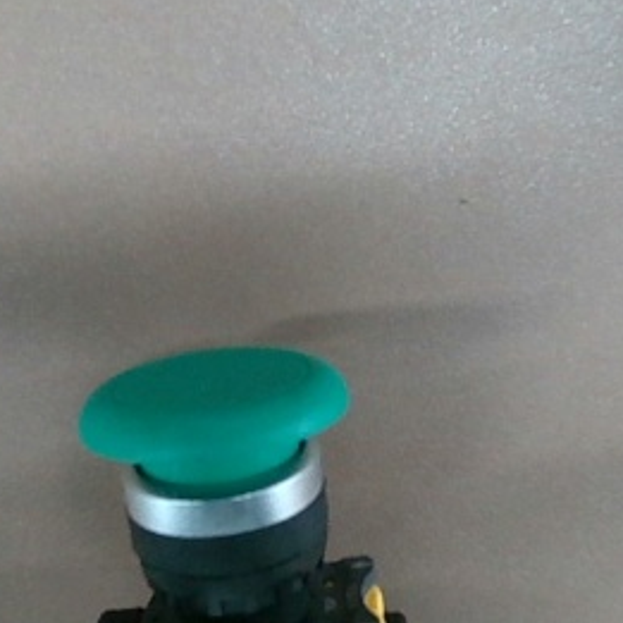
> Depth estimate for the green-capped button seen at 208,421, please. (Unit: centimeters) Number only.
13.3
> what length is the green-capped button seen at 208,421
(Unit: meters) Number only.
0.039
